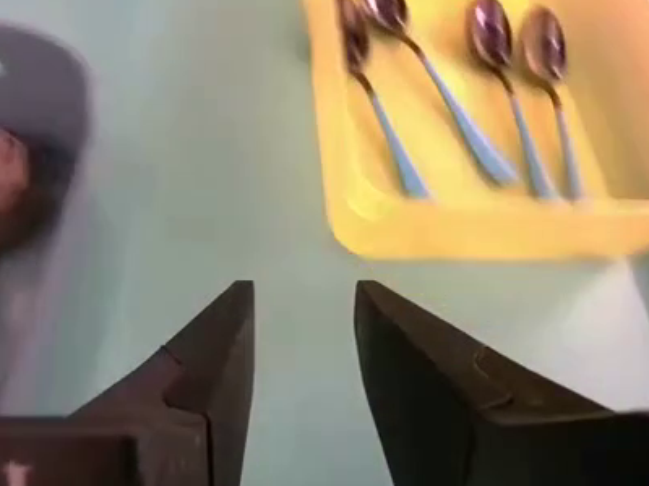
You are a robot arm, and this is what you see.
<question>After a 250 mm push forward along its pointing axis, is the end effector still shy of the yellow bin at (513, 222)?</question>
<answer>No.</answer>
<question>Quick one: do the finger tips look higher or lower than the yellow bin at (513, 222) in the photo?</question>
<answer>The finger tips are lower in the photo.</answer>
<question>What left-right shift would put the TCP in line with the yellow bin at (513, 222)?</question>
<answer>96 mm to the right or so.</answer>
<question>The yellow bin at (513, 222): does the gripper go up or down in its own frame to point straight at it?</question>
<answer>It's down.</answer>
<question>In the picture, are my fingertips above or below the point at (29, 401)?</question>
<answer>The fingertips appear above the point at (29, 401) in the picture.</answer>
